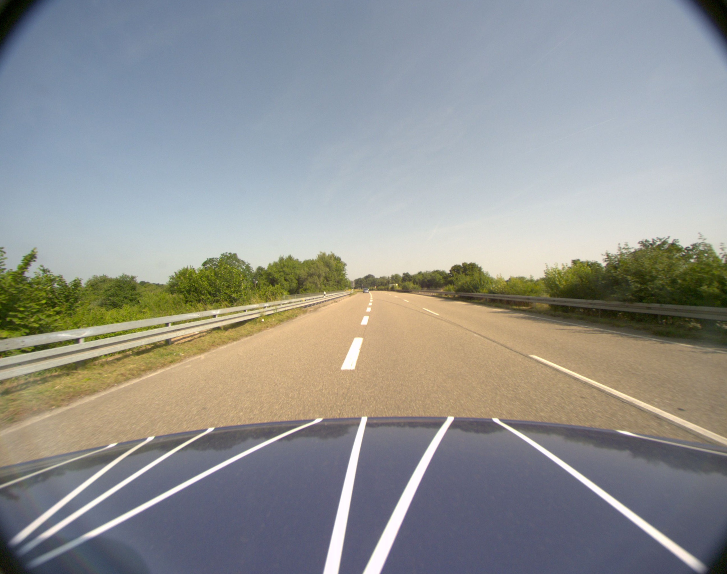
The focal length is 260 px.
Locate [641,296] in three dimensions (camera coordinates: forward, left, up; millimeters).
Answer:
(7737, -8383, -218)

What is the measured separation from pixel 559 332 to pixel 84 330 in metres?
14.7

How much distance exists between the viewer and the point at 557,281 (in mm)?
11360

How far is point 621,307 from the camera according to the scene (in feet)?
27.4

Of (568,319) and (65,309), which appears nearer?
(65,309)

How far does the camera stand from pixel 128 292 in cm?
5574

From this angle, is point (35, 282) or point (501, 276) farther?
point (501, 276)

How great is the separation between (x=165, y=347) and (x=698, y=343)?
516 inches

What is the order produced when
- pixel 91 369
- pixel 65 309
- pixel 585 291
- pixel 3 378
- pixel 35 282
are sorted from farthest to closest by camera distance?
pixel 585 291 → pixel 65 309 → pixel 35 282 → pixel 91 369 → pixel 3 378

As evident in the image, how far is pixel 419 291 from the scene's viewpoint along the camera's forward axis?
48.6 metres

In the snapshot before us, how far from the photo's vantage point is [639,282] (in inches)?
314

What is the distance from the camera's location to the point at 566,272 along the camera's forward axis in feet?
37.2

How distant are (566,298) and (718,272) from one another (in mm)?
5156

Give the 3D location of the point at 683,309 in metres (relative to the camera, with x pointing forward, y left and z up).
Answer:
(6.97, -8.70, -0.53)

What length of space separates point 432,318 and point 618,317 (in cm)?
675

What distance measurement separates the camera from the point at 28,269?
575cm

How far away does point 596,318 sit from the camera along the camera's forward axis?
1002cm

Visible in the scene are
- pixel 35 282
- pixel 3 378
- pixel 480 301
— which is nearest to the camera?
pixel 3 378

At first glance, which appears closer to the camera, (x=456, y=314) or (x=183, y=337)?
(x=183, y=337)

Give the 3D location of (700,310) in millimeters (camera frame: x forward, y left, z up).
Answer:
(6332, -8326, -523)

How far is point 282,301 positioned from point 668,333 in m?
17.2

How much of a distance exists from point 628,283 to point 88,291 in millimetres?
17984

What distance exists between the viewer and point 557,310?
11909 mm
